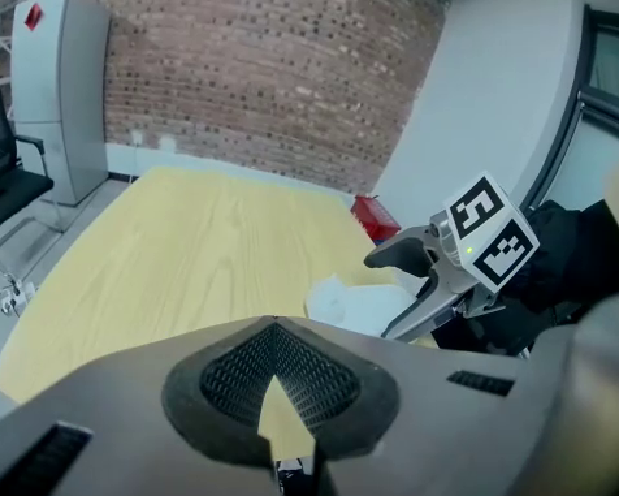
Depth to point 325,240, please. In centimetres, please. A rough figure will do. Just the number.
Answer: 42
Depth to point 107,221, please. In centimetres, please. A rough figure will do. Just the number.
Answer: 23
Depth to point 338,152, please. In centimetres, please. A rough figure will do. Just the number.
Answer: 159
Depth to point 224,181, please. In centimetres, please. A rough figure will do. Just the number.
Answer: 47
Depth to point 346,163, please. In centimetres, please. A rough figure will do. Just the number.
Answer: 168
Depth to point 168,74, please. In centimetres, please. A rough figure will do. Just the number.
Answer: 83
